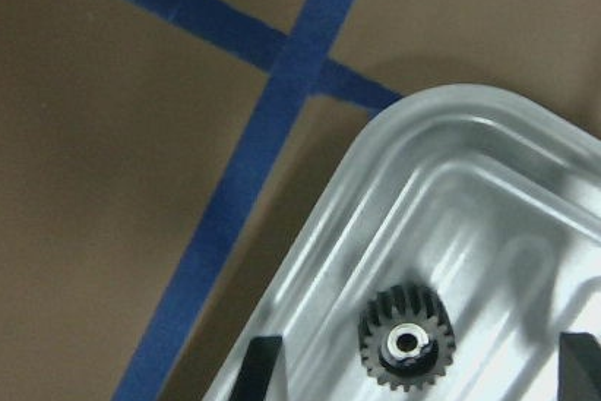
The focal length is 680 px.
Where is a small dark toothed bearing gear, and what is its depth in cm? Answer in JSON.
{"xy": [404, 331], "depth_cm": 15.1}
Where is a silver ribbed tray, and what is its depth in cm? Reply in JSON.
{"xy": [470, 192], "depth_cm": 15.6}
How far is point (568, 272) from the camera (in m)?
0.158
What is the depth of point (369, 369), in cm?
15.2
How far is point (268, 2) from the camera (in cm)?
15.4
